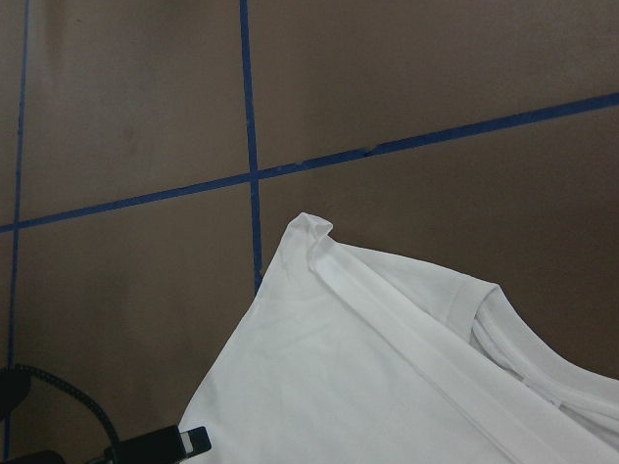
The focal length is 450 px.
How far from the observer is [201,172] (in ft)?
1.671

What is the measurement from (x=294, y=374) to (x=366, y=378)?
0.071m

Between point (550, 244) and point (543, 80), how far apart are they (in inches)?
5.35

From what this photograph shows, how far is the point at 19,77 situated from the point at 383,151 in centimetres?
59.0

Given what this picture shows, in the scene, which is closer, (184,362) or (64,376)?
(184,362)

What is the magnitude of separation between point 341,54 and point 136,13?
310mm

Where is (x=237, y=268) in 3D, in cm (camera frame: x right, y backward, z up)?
(-7.5, -47.3, -3.8)

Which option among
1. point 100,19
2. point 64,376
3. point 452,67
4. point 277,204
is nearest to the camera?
point 452,67

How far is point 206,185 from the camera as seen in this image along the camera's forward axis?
0.505 metres

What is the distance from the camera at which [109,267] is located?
1.799 feet

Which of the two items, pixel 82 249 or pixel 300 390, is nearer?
pixel 300 390

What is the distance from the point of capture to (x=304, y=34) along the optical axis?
476 millimetres

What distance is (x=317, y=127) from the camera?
17.88 inches

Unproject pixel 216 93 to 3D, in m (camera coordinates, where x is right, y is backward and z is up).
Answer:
(-0.105, -0.515, 0.158)

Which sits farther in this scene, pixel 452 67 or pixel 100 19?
pixel 100 19

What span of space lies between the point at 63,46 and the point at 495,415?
0.707 metres

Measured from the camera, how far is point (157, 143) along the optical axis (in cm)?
54.4

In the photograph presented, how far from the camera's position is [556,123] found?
1.195 ft

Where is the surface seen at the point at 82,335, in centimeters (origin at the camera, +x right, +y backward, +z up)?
(-27.6, -55.2, -12.6)

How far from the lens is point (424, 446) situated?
0.371m

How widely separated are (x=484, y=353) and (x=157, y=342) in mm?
340

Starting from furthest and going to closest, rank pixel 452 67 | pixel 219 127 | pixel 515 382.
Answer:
pixel 219 127 > pixel 452 67 > pixel 515 382

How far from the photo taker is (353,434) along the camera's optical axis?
0.397 metres
